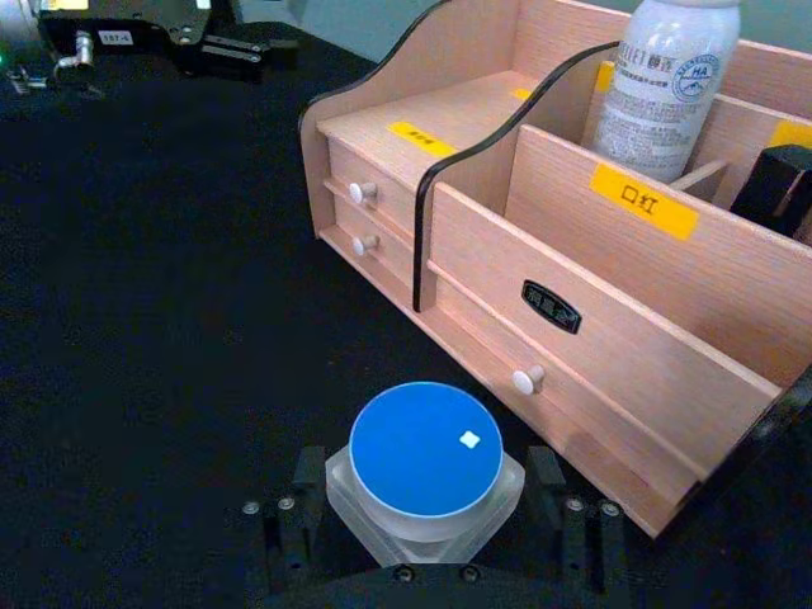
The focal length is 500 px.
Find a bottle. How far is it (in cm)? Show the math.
Pixel: (675, 51)
Edge pixels: (616, 57), (713, 96)
Span in the image = √((713 − 616)² + (96 − 57)²) = 105 px
Real span ≈ 4.3 cm
Distance from the camera = focal length × real span ÷ span in the image = 500 × 4.3 ÷ 105 = 20.5 cm
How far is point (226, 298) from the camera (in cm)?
31.3
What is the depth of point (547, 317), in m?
0.212
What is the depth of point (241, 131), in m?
0.491
